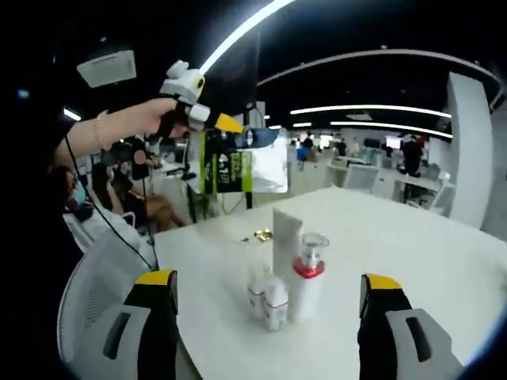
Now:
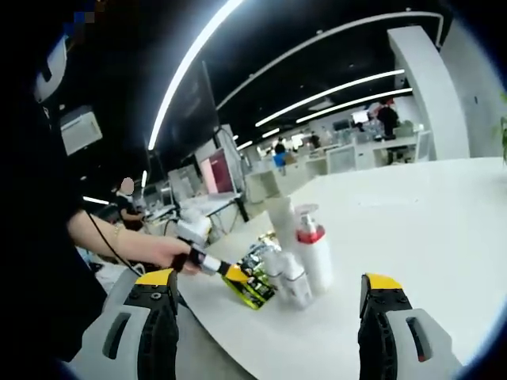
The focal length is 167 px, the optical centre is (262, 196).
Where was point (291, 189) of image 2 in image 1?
[303, 188]
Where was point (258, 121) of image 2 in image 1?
[294, 109]
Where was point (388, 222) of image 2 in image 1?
[386, 269]
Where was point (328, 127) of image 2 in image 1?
[359, 139]
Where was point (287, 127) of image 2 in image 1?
[319, 125]
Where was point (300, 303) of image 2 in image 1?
[272, 327]
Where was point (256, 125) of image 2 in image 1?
[290, 112]
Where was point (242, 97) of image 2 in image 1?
[285, 81]
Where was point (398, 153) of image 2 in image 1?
[414, 191]
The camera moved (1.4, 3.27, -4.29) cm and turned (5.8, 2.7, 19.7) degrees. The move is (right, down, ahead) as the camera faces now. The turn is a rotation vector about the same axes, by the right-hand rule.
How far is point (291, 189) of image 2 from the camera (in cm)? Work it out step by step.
In image 1: (303, 188)
Lens distortion: small
Corrected for the turn = (303, 188) rotated by (-5.8, -2.7, -19.7) degrees = (293, 193)
Parallax in y = 193 - 189 = 4 px, too small to triangulate
Depth by eye ≈ 307.6 cm
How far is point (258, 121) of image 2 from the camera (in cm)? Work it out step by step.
In image 1: (294, 109)
Lens distortion: too large to triangulate
Depth by eye ≈ 499.7 cm
